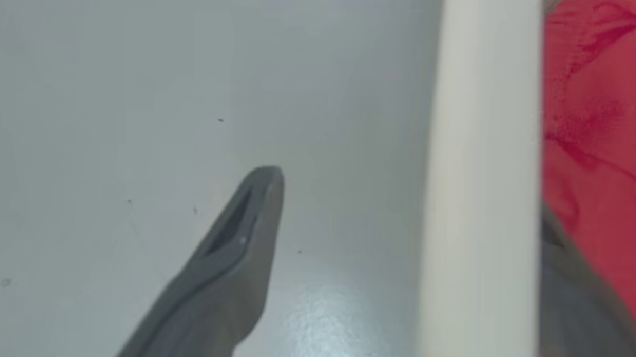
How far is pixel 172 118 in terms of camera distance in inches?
7.97

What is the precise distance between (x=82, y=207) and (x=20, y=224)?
0.027m

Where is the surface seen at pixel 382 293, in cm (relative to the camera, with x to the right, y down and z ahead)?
(2.3, 4.0, 18.7)

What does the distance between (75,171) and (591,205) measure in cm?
18.4

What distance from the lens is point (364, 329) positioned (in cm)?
19.0

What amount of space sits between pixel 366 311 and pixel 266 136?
0.238ft

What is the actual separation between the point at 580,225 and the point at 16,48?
0.218 metres

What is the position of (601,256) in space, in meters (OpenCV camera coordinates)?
(0.078, 0.022, 0.136)

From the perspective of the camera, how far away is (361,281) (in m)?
0.189

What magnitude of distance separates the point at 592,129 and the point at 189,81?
5.65 inches

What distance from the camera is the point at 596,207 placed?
13.6 centimetres

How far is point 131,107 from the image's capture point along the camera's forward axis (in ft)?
0.675

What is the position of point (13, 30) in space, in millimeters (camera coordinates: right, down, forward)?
(-122, -60, 215)

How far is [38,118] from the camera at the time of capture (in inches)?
8.42

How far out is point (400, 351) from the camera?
18.6 centimetres

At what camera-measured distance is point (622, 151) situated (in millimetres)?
131

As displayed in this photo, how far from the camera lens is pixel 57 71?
212 mm
